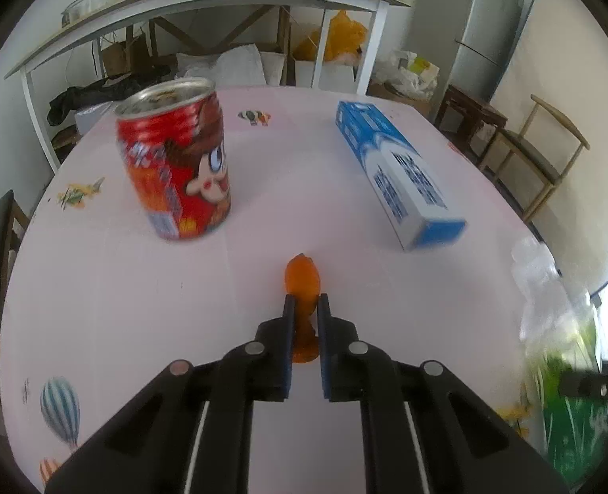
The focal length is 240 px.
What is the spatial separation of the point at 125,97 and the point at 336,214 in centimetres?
80.9

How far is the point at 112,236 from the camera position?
143mm

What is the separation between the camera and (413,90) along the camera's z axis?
1.07m

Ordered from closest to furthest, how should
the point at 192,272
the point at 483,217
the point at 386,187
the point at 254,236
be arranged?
the point at 192,272
the point at 254,236
the point at 386,187
the point at 483,217

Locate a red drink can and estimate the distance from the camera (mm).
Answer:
(174, 157), 102 mm

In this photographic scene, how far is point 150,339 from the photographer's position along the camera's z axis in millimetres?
108

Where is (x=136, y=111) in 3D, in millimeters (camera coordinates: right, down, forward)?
(-87, -69, 88)

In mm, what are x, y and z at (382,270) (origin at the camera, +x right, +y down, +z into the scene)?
(52, 15, 155)

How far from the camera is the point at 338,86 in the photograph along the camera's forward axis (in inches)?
48.45

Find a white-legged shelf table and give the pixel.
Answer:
(187, 2)

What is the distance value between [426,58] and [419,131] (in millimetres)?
1675

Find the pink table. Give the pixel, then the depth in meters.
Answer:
(107, 307), 0.112 meters

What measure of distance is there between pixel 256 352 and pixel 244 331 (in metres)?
0.05

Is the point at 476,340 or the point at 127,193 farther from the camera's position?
the point at 127,193

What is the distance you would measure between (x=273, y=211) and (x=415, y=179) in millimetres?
110

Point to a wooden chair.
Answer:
(544, 148)

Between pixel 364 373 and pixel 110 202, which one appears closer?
pixel 364 373

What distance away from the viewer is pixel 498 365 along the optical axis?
11.5 cm

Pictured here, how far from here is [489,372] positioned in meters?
0.11

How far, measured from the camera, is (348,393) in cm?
6.3

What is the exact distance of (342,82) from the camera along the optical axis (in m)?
1.22
